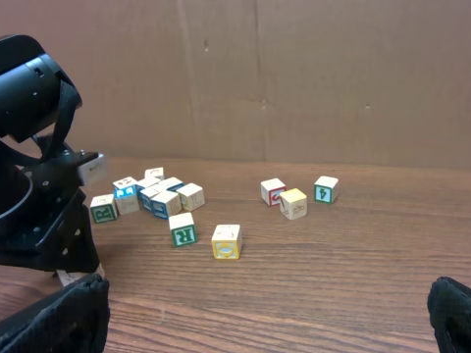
Operator: how far sideways is the white cube seen at (x=191, y=191) from the tool tip
I need it in metres. Tell me briefly.
Robot: Probably 0.132 meters to the left.
Operator: Need depth of the white cube seen at (x=191, y=191) from the camera. I need it in metres. Tell me briefly.
Robot: Roughly 0.485 meters.
